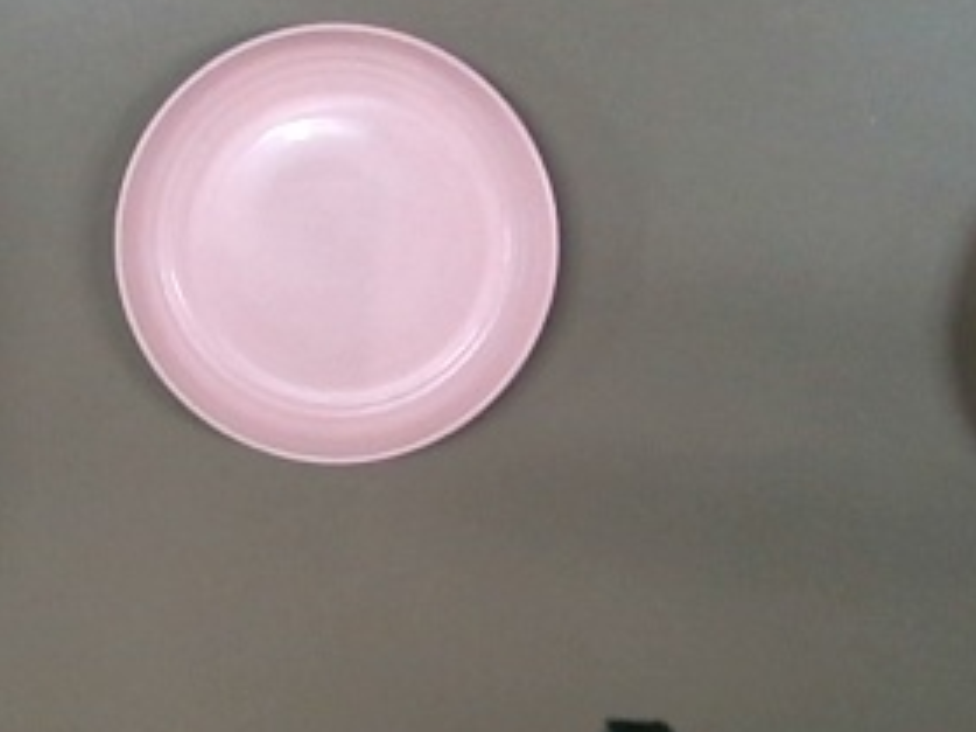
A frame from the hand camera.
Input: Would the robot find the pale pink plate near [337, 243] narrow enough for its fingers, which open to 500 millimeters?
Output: yes
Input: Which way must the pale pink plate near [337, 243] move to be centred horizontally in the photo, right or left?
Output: right
